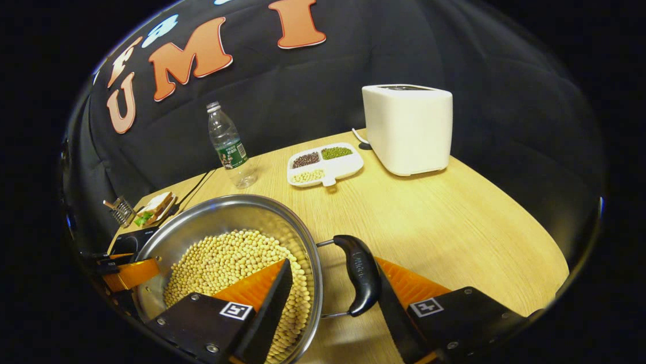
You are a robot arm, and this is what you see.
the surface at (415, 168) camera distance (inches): 11.2
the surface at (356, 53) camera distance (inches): 20.2
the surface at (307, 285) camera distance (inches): 6.1
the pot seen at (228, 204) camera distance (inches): 9.2
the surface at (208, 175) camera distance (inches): 21.7
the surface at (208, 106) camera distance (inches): 12.2
